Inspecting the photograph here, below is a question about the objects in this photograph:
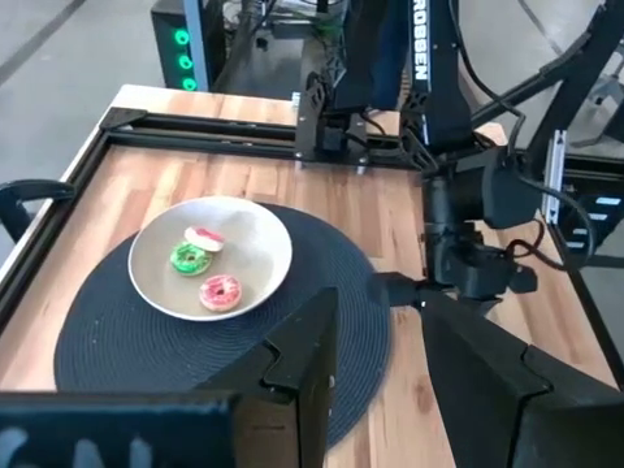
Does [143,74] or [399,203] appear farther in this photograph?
[143,74]

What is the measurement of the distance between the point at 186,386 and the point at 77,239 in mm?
270

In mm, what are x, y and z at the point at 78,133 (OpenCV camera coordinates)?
(-1126, -489, 2149)

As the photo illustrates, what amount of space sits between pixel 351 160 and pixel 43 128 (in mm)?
2010

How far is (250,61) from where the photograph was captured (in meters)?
2.512

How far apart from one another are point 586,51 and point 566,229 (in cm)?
37.5

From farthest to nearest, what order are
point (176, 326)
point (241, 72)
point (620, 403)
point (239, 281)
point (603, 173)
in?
point (241, 72) > point (603, 173) > point (239, 281) > point (176, 326) > point (620, 403)

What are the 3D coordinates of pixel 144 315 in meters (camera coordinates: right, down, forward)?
(-0.196, 0.096, 0.517)

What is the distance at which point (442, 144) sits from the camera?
436 mm

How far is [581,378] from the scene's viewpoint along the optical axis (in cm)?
6.0

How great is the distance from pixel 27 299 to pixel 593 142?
299.0cm

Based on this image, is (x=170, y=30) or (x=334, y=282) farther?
(x=170, y=30)

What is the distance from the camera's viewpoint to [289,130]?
76.9 centimetres

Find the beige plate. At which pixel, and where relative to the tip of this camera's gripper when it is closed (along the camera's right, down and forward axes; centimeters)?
[263,241], offset (-8.6, -1.0, 48.2)

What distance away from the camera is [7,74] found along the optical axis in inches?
96.47

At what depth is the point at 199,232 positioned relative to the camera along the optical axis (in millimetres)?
569

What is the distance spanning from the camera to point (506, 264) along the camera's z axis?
415 mm

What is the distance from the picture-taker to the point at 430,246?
453 mm
